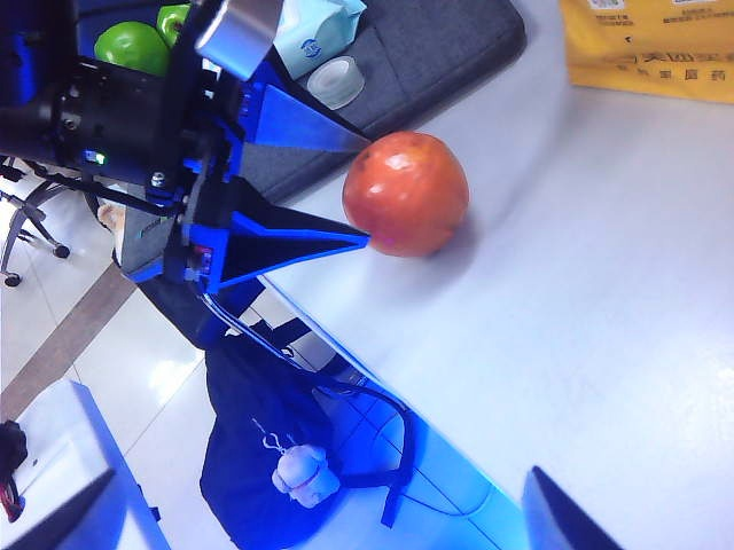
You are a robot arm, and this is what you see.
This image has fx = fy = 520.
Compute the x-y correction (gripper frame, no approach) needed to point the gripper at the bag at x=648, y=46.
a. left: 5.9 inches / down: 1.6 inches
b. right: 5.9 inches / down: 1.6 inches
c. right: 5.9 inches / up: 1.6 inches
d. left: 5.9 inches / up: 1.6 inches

c

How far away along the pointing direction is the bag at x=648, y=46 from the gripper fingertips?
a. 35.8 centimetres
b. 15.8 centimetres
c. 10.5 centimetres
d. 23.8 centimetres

d

